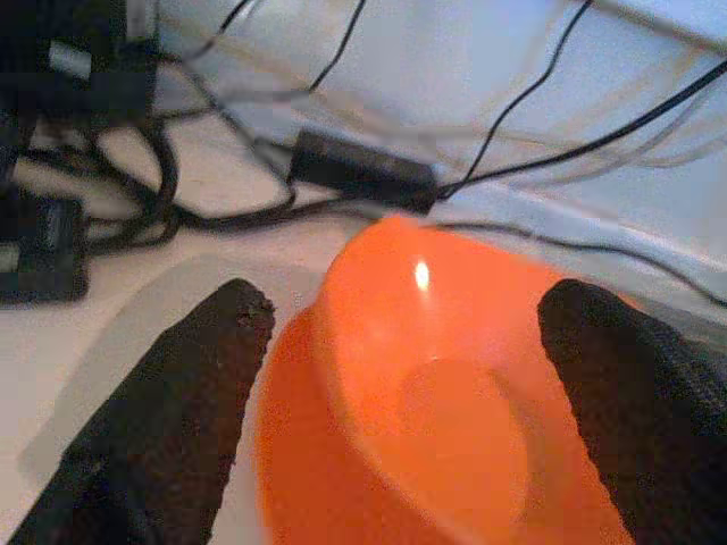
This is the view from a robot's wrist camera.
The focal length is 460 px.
(1) How far do you reckon pixel 436,394 is from pixel 81,53 (cm)?
Solution: 32.3
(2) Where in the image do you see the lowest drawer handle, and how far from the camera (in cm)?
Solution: Can't see any lowest drawer handle
(3) Which is at a greater distance from the camera, the bowl at 454,399 or pixel 467,168?
Solution: pixel 467,168
